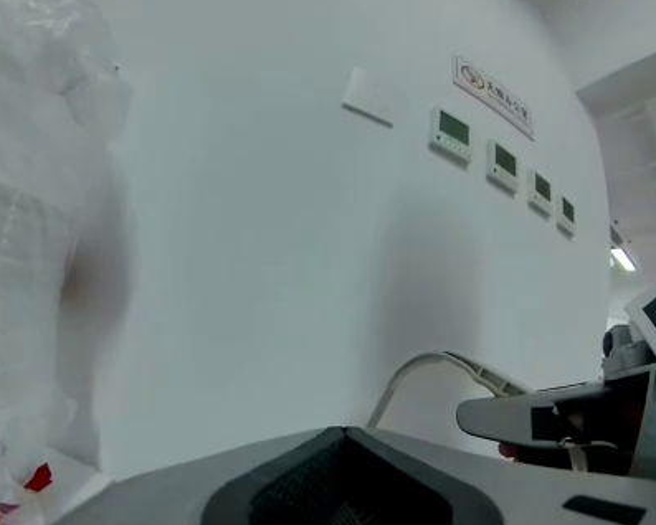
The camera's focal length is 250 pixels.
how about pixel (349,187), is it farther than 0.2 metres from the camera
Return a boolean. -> true
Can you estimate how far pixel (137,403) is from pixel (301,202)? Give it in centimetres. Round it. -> approximately 33 centimetres
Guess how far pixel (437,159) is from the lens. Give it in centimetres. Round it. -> approximately 39 centimetres
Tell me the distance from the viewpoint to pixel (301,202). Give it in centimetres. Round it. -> approximately 32 centimetres
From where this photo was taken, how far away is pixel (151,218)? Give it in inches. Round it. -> approximately 11 inches
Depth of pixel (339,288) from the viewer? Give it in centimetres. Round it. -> approximately 32 centimetres
